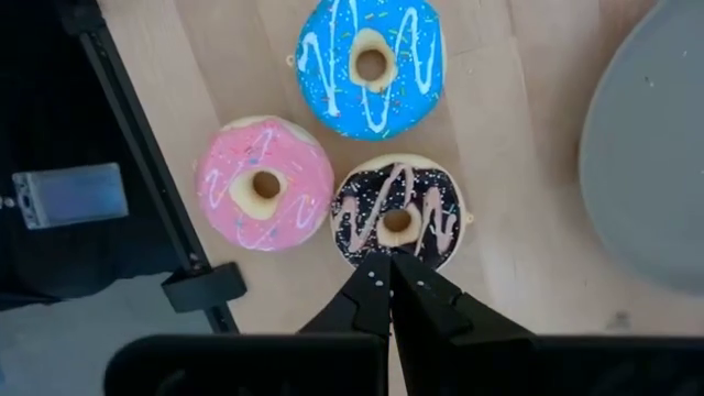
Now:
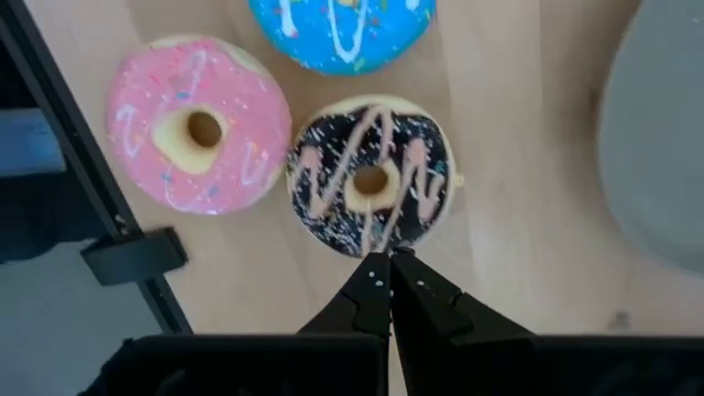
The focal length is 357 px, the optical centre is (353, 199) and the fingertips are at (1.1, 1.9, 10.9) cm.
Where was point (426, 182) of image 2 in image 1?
[442, 220]
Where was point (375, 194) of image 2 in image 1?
[401, 231]
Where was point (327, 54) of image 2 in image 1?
[361, 127]
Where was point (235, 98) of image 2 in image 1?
[293, 162]
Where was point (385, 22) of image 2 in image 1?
[404, 103]
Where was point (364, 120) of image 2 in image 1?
[391, 175]
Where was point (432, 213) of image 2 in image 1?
[449, 245]
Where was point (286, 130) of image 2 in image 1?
[330, 185]
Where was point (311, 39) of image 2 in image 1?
[350, 117]
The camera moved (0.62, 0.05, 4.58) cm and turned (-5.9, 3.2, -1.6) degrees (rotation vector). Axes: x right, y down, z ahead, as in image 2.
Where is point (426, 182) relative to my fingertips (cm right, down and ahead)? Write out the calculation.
In image 1: (442, 220)
Lens distortion: small
Without the rotation = (442, 220) rotated by (5.9, -3.2, 1.6) degrees = (421, 185)
Disparity in x = 421 - 426 = -5 px, too small to triangulate
Depth ~ 17.2 cm
Right of the camera = (x - centre x) * depth / focal length = (426 - 353) * 17.2 / 357 = 3.5 cm
Down from the camera = (y - centre y) * depth / focal length = (182 - 199) * 17.2 / 357 = -0.8 cm
From the fingertips = (right, down, depth) - fingertips = (3.5, -0.8, 17.2) - (1.1, 1.9, 10.9) = (2.4, -2.7, 6.3) cm
Between the fingers? no
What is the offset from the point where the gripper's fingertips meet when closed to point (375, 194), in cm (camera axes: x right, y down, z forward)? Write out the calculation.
In image 1: (401, 231)
Lens distortion: small
Without the rotation = (401, 231) rotated by (5.9, -3.2, 1.6) degrees = (380, 195)
Disparity in x = 380 - 375 = 5 px, too small to triangulate
Depth ~ 17.8 cm
Right of the camera = (x - centre x) * depth / focal length = (375 - 353) * 17.8 / 357 = 1.1 cm
Down from the camera = (y - centre y) * depth / focal length = (194 - 199) * 17.8 / 357 = -0.2 cm
From the fingertips = (right, down, depth) - fingertips = (1.1, -0.2, 17.8) - (1.1, 1.9, 10.9) = (0.0, -2.1, 6.9) cm
Between the fingers? no
